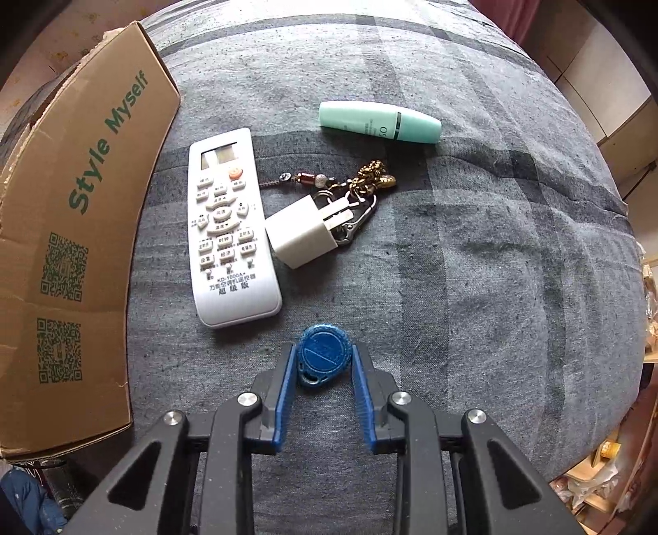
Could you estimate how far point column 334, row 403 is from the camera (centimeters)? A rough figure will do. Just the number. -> 12
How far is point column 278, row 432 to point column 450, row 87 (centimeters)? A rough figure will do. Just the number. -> 29
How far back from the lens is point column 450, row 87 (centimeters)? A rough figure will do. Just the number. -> 17
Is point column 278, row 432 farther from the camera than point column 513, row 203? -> No.
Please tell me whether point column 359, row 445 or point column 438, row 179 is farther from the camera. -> point column 438, row 179
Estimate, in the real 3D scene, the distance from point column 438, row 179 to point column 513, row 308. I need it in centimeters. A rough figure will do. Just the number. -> 10
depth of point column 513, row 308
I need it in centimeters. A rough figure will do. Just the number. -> 13
